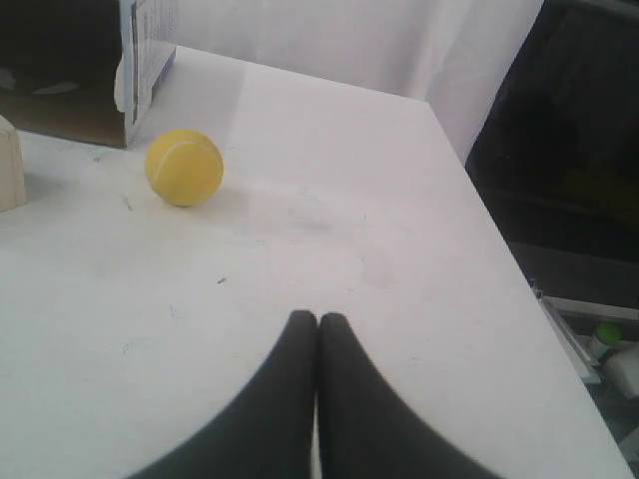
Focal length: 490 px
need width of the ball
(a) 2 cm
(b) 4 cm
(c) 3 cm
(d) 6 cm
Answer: d
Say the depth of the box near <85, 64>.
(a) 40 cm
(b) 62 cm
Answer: a
